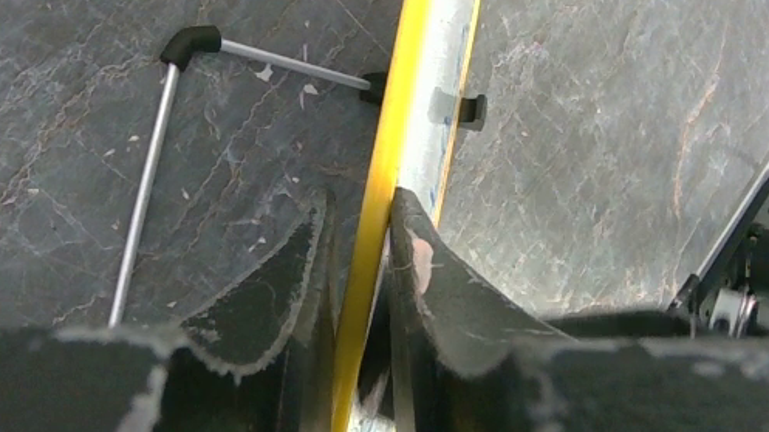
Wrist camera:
- How far should the hand move laterally to line up with the thin metal rod located at (170, 73)?
- 78mm left
- What's the along-axis gap between the gripper tips and the thin metal rod located at (170, 73)?
- Approx. 106mm
